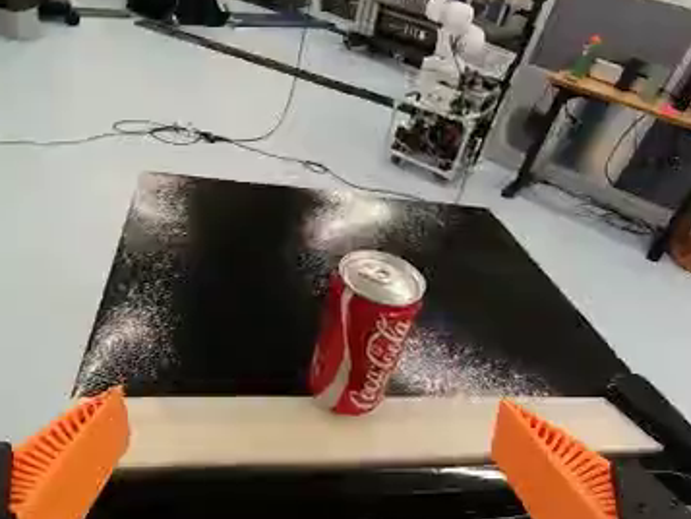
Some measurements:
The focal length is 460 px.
| point (401, 314) camera depth | 0.273 m. |
| dist point (366, 31) to point (59, 351) | 5.602 m. |
| point (39, 349) depth value | 1.181 m. |
| point (343, 299) depth from viewpoint | 0.278 m. |
| point (366, 31) z distance from camera | 5.850 m. |
